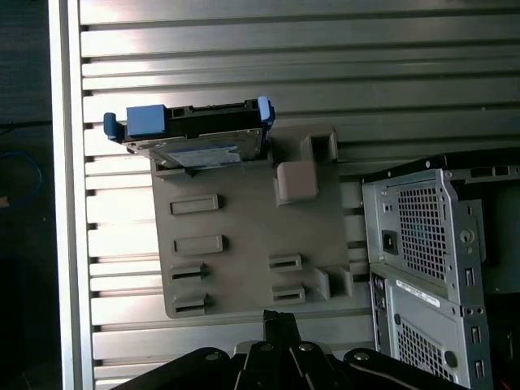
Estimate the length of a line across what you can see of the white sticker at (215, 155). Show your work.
Real span ≈ 5.9 cm
Edge pixels: (175, 160), (238, 153)
Apparent span = √((238 - 175)² + (160 - 153)²) = 63 px
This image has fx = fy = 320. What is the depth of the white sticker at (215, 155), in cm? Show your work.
Distance = focal length × real span / apparent span = 320 × 5.9 / 63 = 30.0 cm
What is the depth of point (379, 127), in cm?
38.7
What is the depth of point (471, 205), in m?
0.21
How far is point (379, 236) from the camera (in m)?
0.37
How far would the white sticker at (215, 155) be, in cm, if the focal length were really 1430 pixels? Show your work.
Distance = focal length × real span / apparent span = 1430 × 5.9 / 63 = 133.9 cm
